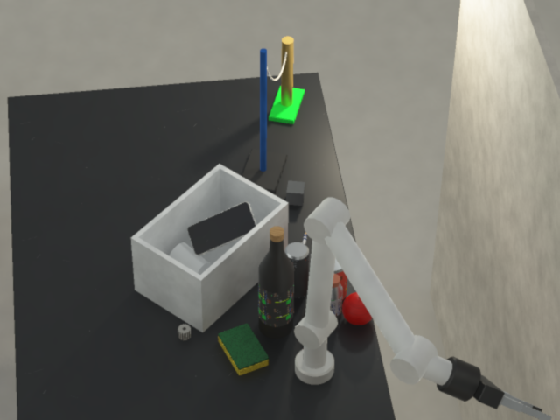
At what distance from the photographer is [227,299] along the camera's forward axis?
3802 millimetres

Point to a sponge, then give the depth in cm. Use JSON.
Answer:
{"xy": [243, 349], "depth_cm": 371.5}

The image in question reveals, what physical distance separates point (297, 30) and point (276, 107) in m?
1.70

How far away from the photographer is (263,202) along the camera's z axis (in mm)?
3866

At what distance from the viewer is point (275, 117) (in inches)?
167.48

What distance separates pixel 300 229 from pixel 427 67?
1.93 meters

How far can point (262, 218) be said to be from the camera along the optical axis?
3.91 meters

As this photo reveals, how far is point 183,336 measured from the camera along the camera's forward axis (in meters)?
3.75

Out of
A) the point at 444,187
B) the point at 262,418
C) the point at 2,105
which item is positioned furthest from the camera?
the point at 2,105

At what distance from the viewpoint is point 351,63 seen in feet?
19.08

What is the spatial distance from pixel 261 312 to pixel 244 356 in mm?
104

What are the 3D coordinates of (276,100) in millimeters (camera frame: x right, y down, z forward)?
(-8, -274, 4297)

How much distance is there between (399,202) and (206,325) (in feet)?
5.53

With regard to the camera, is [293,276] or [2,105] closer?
[293,276]

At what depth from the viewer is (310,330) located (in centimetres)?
356.3

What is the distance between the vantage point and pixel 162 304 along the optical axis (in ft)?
12.54

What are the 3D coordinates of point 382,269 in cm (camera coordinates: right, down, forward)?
(30.8, 17.7, 515.4)

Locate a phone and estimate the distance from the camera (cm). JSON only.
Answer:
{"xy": [221, 228], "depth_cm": 384.1}

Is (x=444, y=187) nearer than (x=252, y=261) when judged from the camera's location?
No
